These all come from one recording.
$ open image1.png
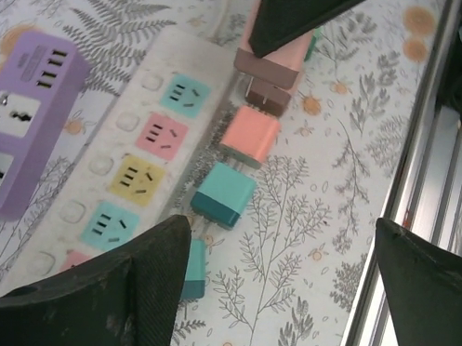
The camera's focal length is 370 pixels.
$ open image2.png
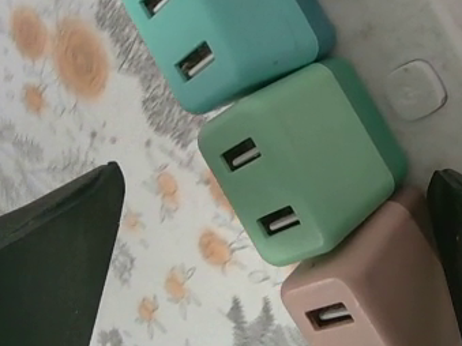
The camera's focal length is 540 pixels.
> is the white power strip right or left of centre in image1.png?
left
